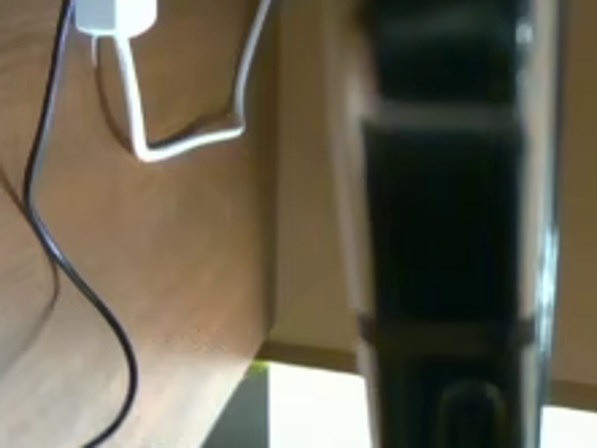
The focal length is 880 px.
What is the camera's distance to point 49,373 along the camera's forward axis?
0.533 meters

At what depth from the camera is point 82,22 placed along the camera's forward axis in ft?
1.676

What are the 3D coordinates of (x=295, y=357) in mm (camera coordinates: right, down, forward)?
(2, 149, 1009)

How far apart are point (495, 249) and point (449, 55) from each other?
0.040 ft

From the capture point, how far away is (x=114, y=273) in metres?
0.601

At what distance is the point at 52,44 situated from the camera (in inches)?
19.51

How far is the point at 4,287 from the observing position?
0.477 m

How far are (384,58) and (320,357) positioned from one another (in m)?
0.972

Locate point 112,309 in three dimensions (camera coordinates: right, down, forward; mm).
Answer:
(-114, 54, 603)

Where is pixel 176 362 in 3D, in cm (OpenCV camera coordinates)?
(-9.0, 10.9, 73.0)

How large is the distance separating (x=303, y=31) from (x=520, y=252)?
86.8cm

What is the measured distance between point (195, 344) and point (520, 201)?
2.398ft

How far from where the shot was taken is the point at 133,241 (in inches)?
24.53

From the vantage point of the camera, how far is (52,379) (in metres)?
0.537

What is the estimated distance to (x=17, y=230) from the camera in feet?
1.580

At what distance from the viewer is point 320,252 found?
0.974m
